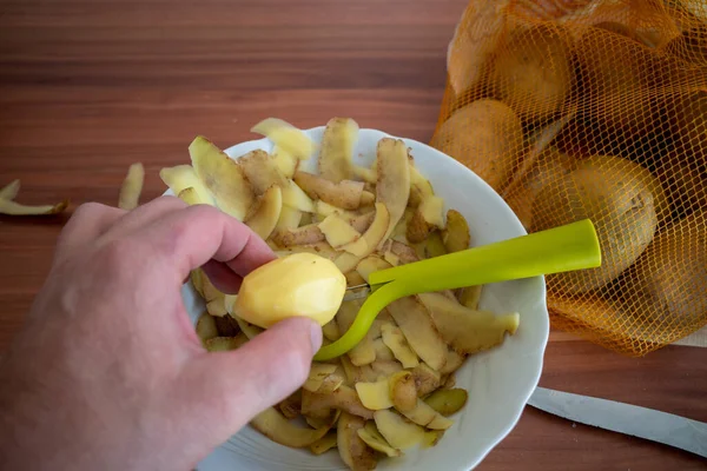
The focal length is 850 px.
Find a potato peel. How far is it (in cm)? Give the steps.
Pixel: (392, 179)
Edge pixels: (389, 236), (390, 138)
Size in the image = sqrt((390 - 389)**2 + (236 - 138)**2) = 98 px
True size ~ 5.4 cm
Depth = focal length * true size / size in the image = 850 * 5.4 / 98 = 46.8 cm
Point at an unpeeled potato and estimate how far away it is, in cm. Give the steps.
Pixel: (608, 217)
Edge pixels: (592, 289), (606, 167)
Size in the image = sqrt((606 - 592)**2 + (289 - 167)**2) = 123 px
True size ~ 6.8 cm
Depth = focal length * true size / size in the image = 850 * 6.8 / 123 = 47.0 cm
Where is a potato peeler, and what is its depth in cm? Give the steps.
Pixel: (475, 271)
Edge pixels: (315, 356), (595, 233)
Size in the image = sqrt((595 - 315)**2 + (356 - 233)**2) = 306 px
True size ~ 14.7 cm
Depth = focal length * true size / size in the image = 850 * 14.7 / 306 = 40.8 cm
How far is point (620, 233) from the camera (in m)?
0.466
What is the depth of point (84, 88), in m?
0.617
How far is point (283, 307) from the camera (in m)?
0.373
